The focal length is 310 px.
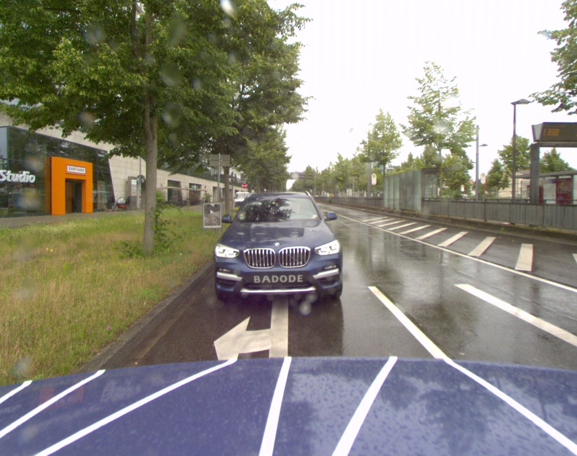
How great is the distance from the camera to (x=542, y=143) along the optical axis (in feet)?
32.8

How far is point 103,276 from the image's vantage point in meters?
5.44

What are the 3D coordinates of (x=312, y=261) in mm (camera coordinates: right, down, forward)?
(310, 410, 4006)

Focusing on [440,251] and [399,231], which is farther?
[399,231]

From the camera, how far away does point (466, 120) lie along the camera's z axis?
657 inches

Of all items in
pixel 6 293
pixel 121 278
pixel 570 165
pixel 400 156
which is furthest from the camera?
pixel 570 165

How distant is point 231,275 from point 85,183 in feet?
84.6

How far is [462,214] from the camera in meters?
14.3

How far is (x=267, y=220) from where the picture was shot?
24.2ft

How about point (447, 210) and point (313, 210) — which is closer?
point (313, 210)

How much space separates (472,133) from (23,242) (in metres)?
18.8

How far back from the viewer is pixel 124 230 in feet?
38.7

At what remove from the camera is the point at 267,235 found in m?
4.84

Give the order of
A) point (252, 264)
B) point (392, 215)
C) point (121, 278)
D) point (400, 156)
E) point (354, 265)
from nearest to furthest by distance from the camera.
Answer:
point (252, 264) < point (121, 278) < point (354, 265) < point (392, 215) < point (400, 156)

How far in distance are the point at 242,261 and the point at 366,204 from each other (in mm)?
28688

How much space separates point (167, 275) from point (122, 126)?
345 cm

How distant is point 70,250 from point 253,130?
1068 centimetres

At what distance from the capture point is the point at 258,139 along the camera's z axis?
15979 millimetres

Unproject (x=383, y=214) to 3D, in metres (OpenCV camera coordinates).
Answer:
(7.19, -1.05, 23.71)

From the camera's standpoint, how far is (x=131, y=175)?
3221cm

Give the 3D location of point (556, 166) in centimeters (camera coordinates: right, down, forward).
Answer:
(3149, -728, 3611)

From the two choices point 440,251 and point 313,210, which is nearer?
point 313,210

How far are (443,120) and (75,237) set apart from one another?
18.4m
